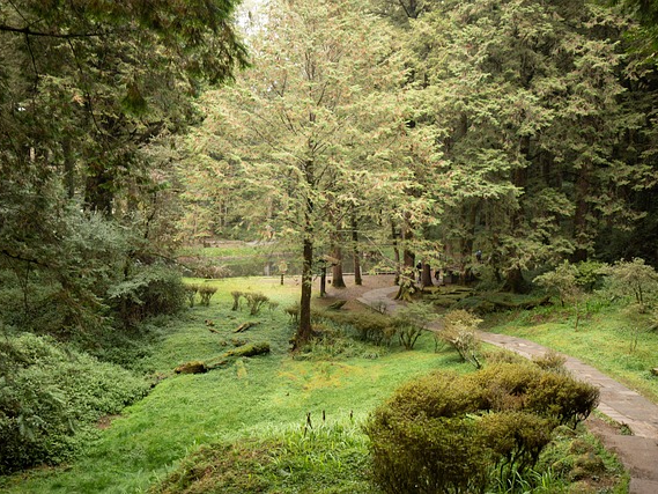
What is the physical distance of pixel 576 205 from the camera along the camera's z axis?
56.7 feet

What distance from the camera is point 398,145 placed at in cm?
1291

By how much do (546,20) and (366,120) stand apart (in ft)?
30.9

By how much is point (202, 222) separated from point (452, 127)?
12.1m

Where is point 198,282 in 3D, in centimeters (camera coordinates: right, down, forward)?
(-708, 194, 2384)

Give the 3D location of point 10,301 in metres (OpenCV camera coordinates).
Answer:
(-8.05, 1.38, 11.00)

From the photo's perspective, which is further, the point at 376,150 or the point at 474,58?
the point at 474,58

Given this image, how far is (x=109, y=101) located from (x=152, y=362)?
8.42m

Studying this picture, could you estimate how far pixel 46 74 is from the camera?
5.44 m

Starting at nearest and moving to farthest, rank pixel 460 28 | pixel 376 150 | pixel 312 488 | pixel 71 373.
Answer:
pixel 312 488, pixel 71 373, pixel 376 150, pixel 460 28

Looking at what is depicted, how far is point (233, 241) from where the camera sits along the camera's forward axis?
41400mm

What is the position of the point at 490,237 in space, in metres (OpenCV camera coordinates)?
(6.29, -0.36, 17.51)

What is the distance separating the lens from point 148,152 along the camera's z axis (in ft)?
44.6

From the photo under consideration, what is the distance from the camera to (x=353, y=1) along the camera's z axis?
1730 cm

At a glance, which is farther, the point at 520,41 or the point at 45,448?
the point at 520,41

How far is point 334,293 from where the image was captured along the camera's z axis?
75.5 ft

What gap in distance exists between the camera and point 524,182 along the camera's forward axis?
18.2m

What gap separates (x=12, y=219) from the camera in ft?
29.3

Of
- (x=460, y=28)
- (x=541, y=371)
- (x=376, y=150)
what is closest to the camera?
(x=541, y=371)

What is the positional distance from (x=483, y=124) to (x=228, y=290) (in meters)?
14.4

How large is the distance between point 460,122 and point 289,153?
445 inches

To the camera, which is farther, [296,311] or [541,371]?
[296,311]

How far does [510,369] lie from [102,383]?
851cm
